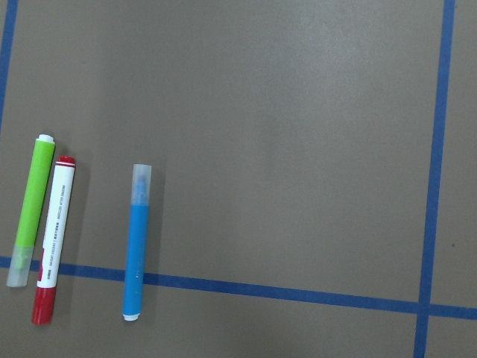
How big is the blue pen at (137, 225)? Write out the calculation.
True size ≈ 13.2 cm
Endpoints: (131, 319), (142, 164)
Size in pixels = √((142 − 131)² + (319 − 164)²) = 155 px
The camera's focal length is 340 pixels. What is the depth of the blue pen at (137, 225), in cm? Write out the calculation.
Depth = focal length × true size ÷ size in pixels = 340 × 13.2 ÷ 155 = 29.0 cm
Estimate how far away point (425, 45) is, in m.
0.310
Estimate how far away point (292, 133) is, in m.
0.308
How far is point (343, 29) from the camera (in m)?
0.313
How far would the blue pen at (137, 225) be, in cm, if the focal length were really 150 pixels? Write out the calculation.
Depth = focal length × true size ÷ size in pixels = 150 × 13.2 ÷ 155 = 12.8 cm
